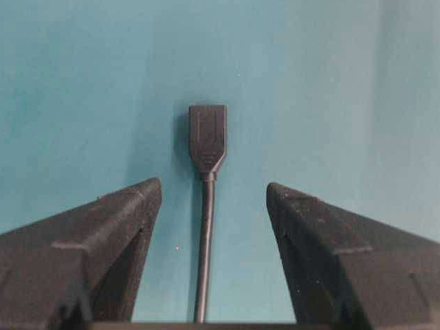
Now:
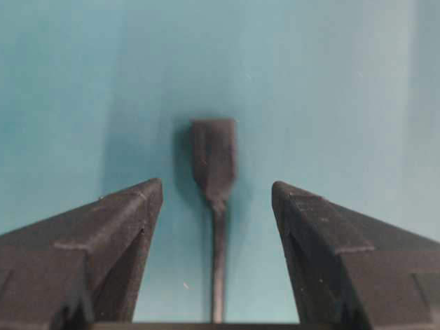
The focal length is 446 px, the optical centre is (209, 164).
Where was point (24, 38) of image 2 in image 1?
[57, 25]
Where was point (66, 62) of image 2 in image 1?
[94, 47]
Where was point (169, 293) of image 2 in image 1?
[177, 261]
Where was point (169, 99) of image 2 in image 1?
[185, 83]
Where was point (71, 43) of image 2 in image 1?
[99, 31]
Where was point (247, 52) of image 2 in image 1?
[255, 46]
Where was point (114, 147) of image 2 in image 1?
[133, 124]
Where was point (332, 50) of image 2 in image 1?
[329, 48]
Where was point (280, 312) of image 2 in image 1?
[280, 282]
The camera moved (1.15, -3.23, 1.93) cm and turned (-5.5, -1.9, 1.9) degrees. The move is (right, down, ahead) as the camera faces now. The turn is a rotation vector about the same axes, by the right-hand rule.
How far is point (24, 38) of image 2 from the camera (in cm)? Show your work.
Match in image 1: (57, 25)
Lens distortion: small
With the camera's turn undone = (57, 25) rotated by (5.5, 1.9, -1.9) degrees = (63, -17)
Shift in y = -17 - 38 = -55 px
Pixels from centre = -17 - 164 = -181 px
Depth = (focal length * move down - pixels from centre * move ahead) / shift = (446 * (-3.23) - (-181) * 1.93) / (-55) = (-1440.58 - (-349.33)) / (-55) = -1091.25 / (-55) = 19.8 cm
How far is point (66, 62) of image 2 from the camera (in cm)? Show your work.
Match in image 1: (94, 47)
Lens distortion: small
With the camera's turn undone = (94, 47) rotated by (5.5, 1.9, -1.9) degrees = (102, 5)
Shift in y = 5 - 62 = -57 px
Pixels from centre = 5 - 164 = -159 px
Depth = (focal length * move down - pixels from centre * move ahead) / shift = (446 * (-3.23) - (-159) * 1.93) / (-57) = (-1440.58 - (-306.87)) / (-57) = -1133.71 / (-57) = 19.9 cm
